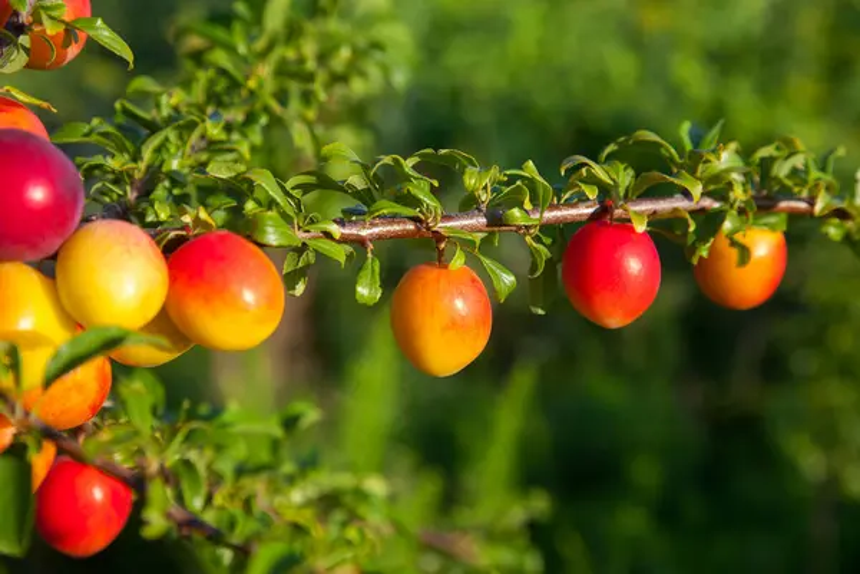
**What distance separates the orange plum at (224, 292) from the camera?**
40 cm

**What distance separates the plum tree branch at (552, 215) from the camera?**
45 cm

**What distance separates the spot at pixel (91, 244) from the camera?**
40 cm

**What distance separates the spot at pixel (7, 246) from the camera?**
38 cm

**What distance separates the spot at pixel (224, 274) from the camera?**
40 cm

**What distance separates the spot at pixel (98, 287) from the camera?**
39 cm

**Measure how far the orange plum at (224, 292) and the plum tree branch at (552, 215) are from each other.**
10 cm

